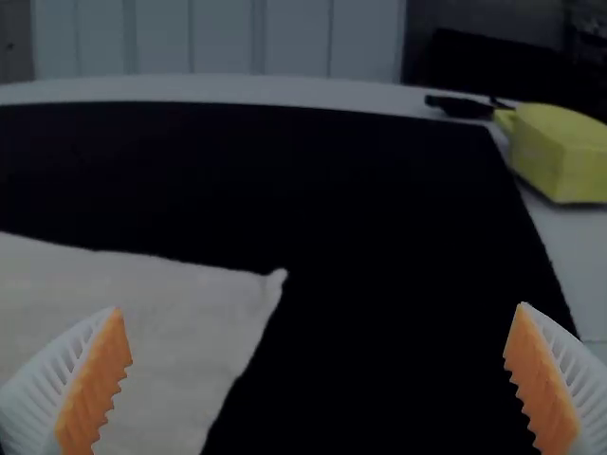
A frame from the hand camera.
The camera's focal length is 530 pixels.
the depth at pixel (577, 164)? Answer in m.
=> Depth: 0.565 m.
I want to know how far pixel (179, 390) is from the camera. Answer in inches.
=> Looks like 12.9 in.
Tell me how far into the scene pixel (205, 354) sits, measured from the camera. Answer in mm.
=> Maybe 358 mm.
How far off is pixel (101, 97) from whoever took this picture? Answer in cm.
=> Roughly 94.4 cm from the viewpoint.
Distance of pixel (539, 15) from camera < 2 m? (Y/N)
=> N
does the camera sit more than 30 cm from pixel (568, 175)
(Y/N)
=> Y
